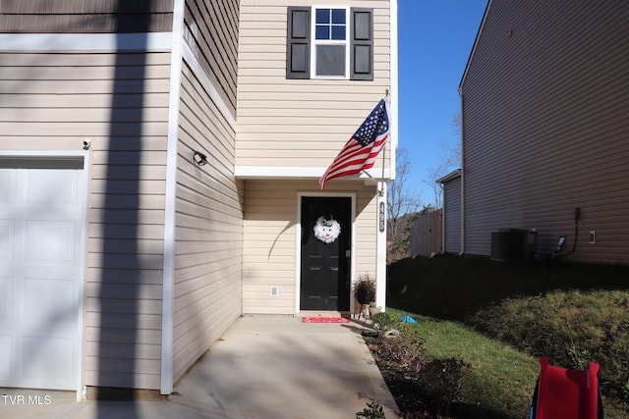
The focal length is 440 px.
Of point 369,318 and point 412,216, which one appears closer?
point 369,318

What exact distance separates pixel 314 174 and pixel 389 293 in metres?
5.93

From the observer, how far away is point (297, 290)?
24.4 ft

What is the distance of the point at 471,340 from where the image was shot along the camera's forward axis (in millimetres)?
6320

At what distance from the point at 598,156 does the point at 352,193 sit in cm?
427

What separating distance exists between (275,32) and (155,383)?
5.51 m

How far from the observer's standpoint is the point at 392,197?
89.5 feet

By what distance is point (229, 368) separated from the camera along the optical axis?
4621 mm

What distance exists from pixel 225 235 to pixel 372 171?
2.43m

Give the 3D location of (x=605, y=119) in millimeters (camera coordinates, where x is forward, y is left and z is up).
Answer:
(7426, -4899, 1520)

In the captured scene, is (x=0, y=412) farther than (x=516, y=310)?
No

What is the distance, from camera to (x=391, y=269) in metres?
16.5

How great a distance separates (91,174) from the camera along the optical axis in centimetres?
379

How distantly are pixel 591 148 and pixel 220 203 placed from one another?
6.52 m

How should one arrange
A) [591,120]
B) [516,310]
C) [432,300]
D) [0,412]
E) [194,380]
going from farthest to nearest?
[432,300] → [591,120] → [516,310] → [194,380] → [0,412]

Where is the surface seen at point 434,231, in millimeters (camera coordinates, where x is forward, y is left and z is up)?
(17359, -4731, -850)

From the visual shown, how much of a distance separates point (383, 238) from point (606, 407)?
151 inches

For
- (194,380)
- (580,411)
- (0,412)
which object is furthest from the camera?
(194,380)

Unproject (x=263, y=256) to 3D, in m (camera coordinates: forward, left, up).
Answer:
(7.46, 0.86, -0.80)

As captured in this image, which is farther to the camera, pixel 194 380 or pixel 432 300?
pixel 432 300

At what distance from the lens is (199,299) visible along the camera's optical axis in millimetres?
4652

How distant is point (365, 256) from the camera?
7.40 metres

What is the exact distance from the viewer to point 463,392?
157 inches
